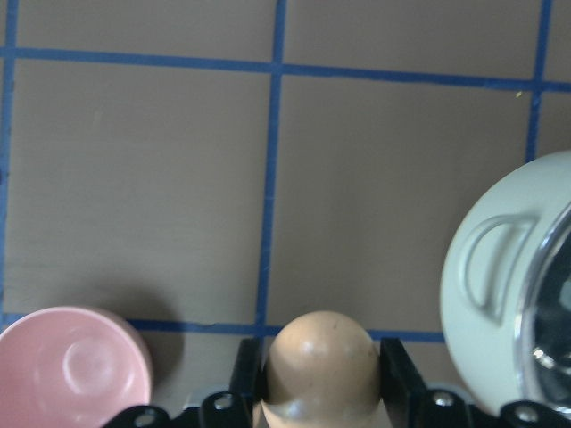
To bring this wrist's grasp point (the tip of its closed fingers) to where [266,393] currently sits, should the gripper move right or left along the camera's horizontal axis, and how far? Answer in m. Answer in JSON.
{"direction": "left", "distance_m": 0.020}

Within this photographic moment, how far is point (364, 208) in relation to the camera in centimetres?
38.2

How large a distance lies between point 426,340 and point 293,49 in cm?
29.6

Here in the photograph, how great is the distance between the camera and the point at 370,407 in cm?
13.9

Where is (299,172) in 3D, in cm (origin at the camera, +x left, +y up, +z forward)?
(-0.9, 3.7, 37.9)

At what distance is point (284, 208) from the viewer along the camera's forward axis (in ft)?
1.246

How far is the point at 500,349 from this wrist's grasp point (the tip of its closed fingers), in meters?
0.165

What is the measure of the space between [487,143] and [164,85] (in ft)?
0.989

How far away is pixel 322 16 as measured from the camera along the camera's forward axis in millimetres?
375

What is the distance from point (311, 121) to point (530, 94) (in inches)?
8.11

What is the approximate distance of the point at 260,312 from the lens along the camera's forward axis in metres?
0.382

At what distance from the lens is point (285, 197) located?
0.380 m

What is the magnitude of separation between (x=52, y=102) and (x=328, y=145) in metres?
0.252

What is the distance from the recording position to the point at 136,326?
14.90 inches

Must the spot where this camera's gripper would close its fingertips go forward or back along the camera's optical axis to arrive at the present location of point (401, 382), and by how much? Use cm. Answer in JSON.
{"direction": "back", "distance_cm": 3.4}

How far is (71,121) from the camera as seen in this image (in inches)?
14.59

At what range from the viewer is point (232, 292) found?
1.248 ft

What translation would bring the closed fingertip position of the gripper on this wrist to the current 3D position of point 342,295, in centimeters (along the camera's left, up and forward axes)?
(-3.7, -1.8, 22.4)

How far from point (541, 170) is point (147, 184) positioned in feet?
1.054

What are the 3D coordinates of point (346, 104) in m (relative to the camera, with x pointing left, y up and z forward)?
(-0.052, 0.100, 0.379)

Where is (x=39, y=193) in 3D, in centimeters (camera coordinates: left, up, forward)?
(22.5, 1.8, 37.2)

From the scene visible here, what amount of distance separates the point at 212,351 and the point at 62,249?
16.6 cm
